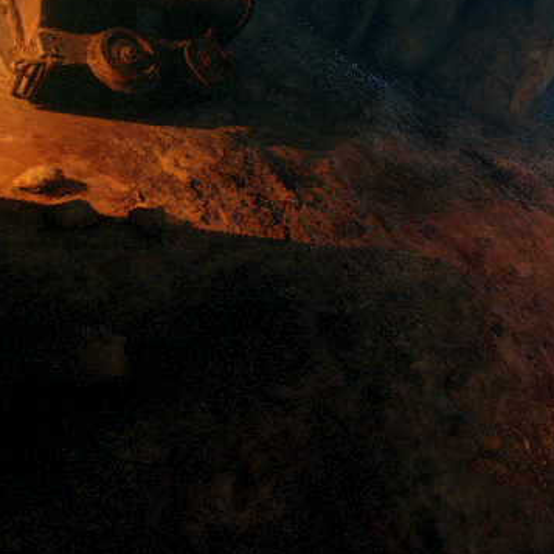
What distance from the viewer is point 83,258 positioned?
260cm

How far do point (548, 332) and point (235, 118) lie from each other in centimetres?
288

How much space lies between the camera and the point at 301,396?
239 cm

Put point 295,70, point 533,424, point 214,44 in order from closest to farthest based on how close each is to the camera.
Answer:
point 533,424
point 214,44
point 295,70

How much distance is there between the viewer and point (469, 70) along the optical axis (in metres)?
6.58

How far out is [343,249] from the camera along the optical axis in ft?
10.8

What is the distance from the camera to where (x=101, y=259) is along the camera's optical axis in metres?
2.63

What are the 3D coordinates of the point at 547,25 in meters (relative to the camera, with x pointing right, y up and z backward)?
(4.07, 3.77, -6.58)

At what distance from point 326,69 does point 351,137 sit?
5.40 ft

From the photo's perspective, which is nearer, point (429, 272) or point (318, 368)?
point (318, 368)

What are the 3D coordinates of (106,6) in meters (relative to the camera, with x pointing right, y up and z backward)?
(-1.07, 1.71, -3.05)

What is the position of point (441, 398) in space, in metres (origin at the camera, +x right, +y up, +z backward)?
(0.88, -0.62, -2.66)

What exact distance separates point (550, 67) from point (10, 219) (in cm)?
734

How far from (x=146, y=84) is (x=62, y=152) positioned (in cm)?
64

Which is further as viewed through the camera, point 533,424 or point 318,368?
point 533,424

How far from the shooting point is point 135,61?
295 centimetres

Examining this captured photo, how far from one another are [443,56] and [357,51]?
139cm

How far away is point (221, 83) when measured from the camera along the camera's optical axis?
328 centimetres

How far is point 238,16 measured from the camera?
3544 mm

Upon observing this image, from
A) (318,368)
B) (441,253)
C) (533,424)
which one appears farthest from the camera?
(441,253)

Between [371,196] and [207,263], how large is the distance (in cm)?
167

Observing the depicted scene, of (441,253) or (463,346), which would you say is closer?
(463,346)

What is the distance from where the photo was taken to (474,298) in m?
3.39
